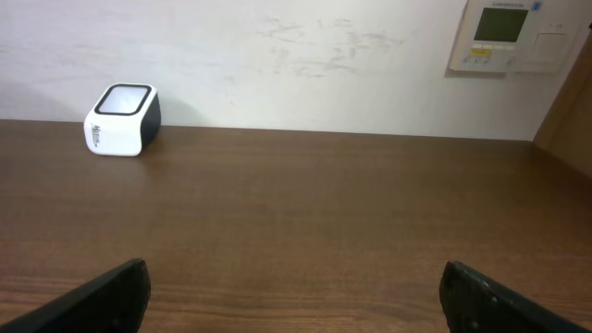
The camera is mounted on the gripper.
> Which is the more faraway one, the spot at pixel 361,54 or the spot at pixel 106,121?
As for the spot at pixel 361,54 and the spot at pixel 106,121, the farther away is the spot at pixel 361,54.
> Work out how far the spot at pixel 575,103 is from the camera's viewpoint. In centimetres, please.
Along the camera's viewing axis, the spot at pixel 575,103 is 57.7 centimeters out.
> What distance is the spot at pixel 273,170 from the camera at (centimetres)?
In this image, the depth of the spot at pixel 273,170 is roughly 48.2 centimeters.
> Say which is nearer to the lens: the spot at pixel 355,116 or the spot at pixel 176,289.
Weighing the spot at pixel 355,116 against the spot at pixel 176,289 for camera distance, the nearer is the spot at pixel 176,289.
